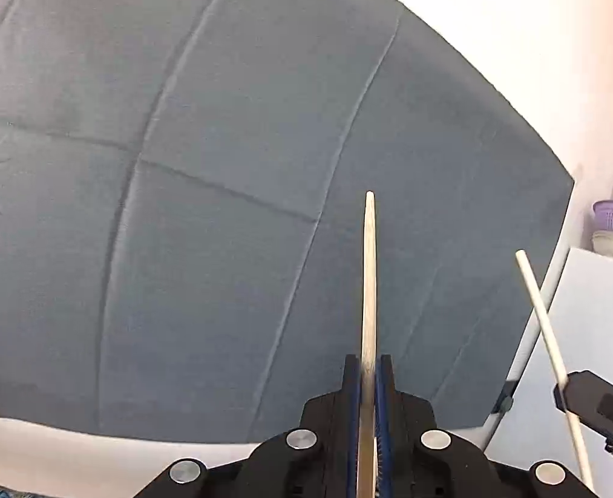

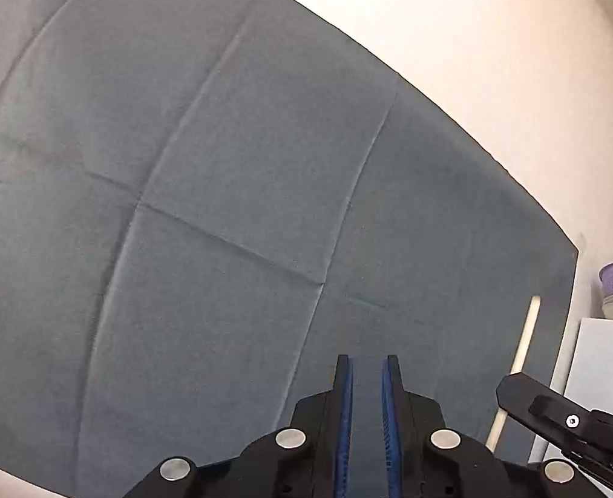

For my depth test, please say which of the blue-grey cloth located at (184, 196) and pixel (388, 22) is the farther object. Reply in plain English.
Of the blue-grey cloth located at (184, 196) and pixel (388, 22), the more remote from the camera is pixel (388, 22).

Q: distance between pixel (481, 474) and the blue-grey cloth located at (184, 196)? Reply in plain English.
The vector from pixel (481, 474) to the blue-grey cloth located at (184, 196) has a length of 12.8 inches.

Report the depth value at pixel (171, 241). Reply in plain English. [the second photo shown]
The range from the camera to pixel (171, 241) is 12.9 inches.

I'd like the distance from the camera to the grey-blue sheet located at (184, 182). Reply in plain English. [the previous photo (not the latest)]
The grey-blue sheet located at (184, 182) sits 13.3 inches from the camera.

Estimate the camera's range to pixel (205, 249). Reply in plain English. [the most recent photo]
The camera depth at pixel (205, 249) is 13.4 inches.

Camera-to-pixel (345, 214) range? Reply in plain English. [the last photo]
Pixel (345, 214) lies at roughly 16.2 inches from the camera.

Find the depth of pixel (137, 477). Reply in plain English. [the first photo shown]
Pixel (137, 477) has a depth from the camera of 14.5 inches.

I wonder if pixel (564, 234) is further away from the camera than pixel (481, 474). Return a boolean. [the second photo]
true

